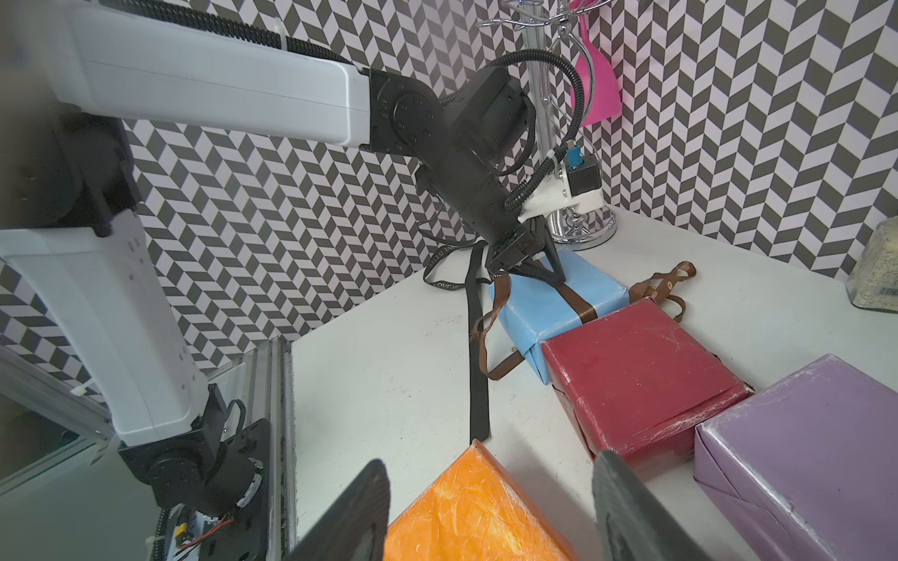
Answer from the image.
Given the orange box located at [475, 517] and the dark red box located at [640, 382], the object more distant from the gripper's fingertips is the dark red box.
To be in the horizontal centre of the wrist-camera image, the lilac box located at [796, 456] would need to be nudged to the left.
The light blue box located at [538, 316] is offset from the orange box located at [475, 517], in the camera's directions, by 3 in to the right, 5 in up and 5 in forward.
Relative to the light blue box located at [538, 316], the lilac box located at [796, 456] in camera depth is closer.
